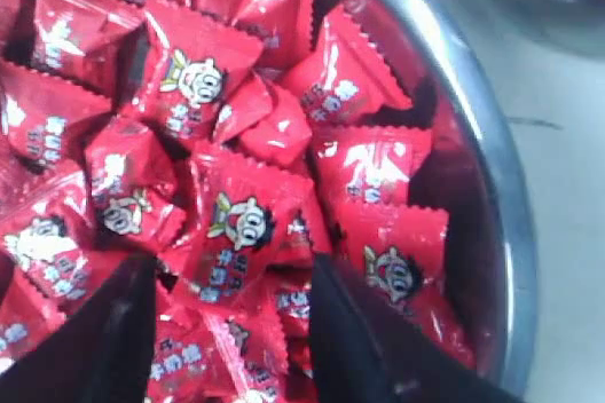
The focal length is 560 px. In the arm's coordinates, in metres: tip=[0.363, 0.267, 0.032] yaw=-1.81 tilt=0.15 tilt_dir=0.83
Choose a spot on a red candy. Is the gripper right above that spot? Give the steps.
Red candy: pixel (198, 58)
Going straight down, the gripper lands at: (242, 256)
Offset right in the image ≈ -0.012 m
Offset up in the image ≈ 0.045 m
Image right, in the arm's axes = (cos(yaw), sin(yaw)) = (cos(-1.81), sin(-1.81)) = (-0.237, -0.972)
Image up, in the arm's axes = (-sin(yaw), cos(yaw)) = (0.972, -0.237)
Move = offset right × image right + offset up × image up = -0.012 × (-0.237, -0.972) + 0.045 × (0.972, -0.237) = (0.047, 0.001) m
Target = tip + move = (0.363, 0.267) + (0.047, 0.001) = (0.410, 0.268) m
Distance to move = √(0.047² + 0.001²) = 0.047 m
Lined up (within 0.02 m)? 0.047 ≥ 0.02, so no
